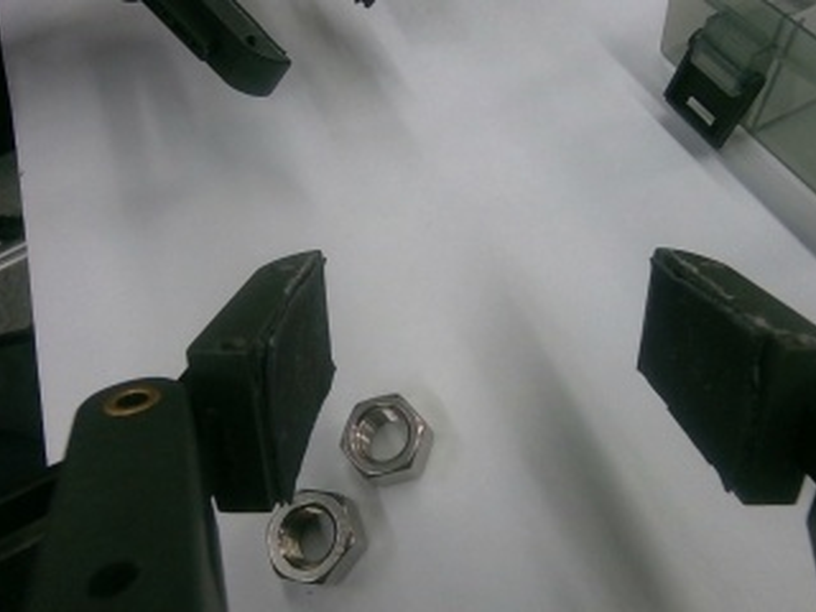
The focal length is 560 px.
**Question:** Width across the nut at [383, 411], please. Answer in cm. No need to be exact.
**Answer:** ~2 centimeters

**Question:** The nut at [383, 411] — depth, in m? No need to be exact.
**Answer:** ~0.15 meters

